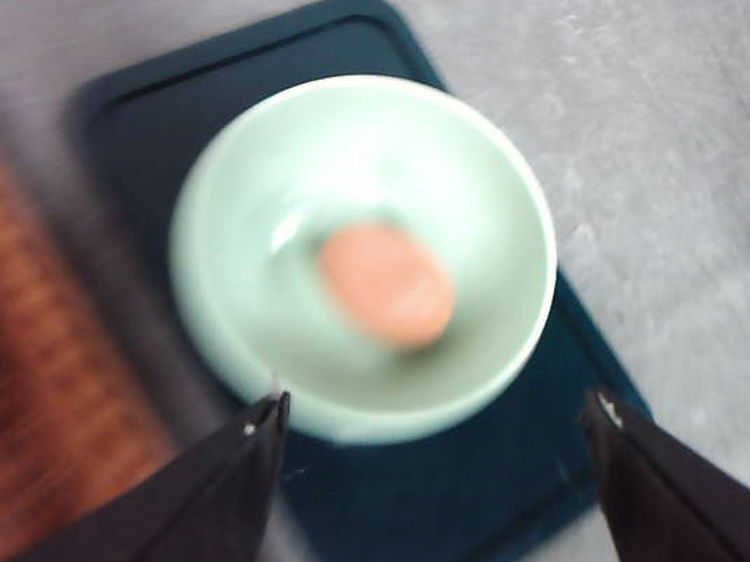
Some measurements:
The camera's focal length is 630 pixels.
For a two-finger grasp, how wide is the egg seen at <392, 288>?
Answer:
4.6 centimeters
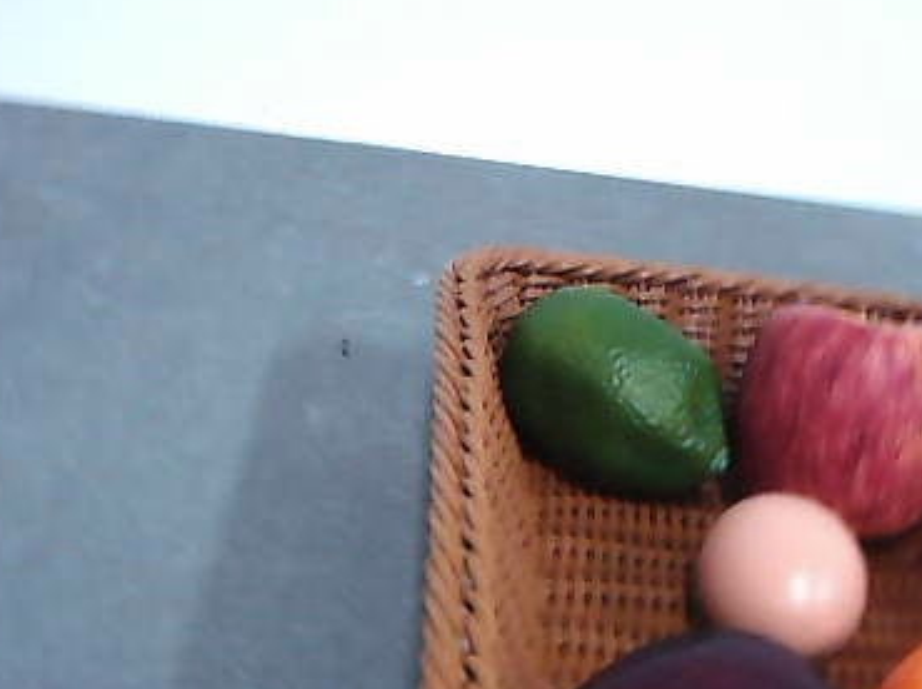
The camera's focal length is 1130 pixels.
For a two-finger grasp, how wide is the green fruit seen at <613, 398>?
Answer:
7.9 centimeters
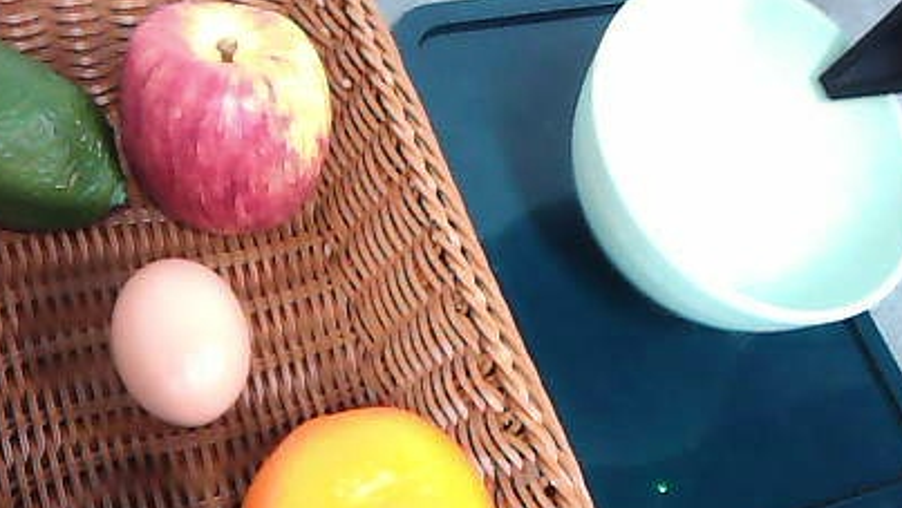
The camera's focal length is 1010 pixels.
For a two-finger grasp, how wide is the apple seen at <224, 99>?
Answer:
6.8 centimeters
